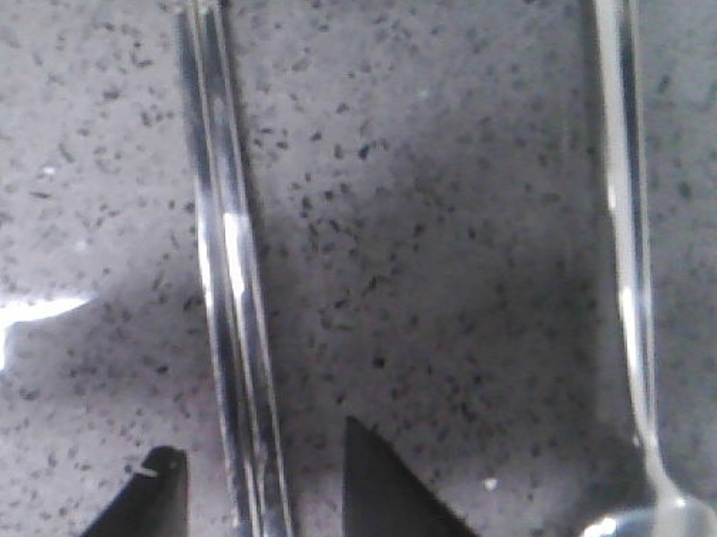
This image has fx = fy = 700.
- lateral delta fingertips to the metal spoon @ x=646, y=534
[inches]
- 3.1 in right.
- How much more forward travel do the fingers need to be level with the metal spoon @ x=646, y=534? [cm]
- 2.7 cm.
